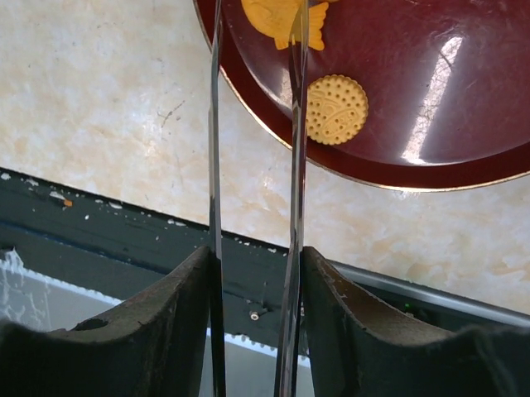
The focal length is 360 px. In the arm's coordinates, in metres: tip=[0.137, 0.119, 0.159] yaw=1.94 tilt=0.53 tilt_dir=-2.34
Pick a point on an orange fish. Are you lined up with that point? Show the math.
Orange fish: pixel (277, 16)
Going straight down, the gripper lands at: (305, 157)
Error right in the picture ≈ -0.020 m
Error up in the picture ≈ 0.099 m
Picture right, in the arm's axes = (cos(yaw), sin(yaw)) = (cos(1.94), sin(1.94)) = (-0.361, 0.933)
Picture up, in the arm's axes = (-sin(yaw), cos(yaw)) = (-0.933, -0.361)
Move = error right * picture right + error up * picture up = -0.020 * (-0.361, 0.933) + 0.099 * (-0.933, -0.361) = (-0.085, -0.054) m
Target = tip + move = (0.137, 0.119) + (-0.085, -0.054) = (0.052, 0.065) m
Length of the move = sqrt((-0.085)^2 + (-0.054)^2) = 0.101 m
Lined up (within 0.02 m)? 0.101 >= 0.02, so no
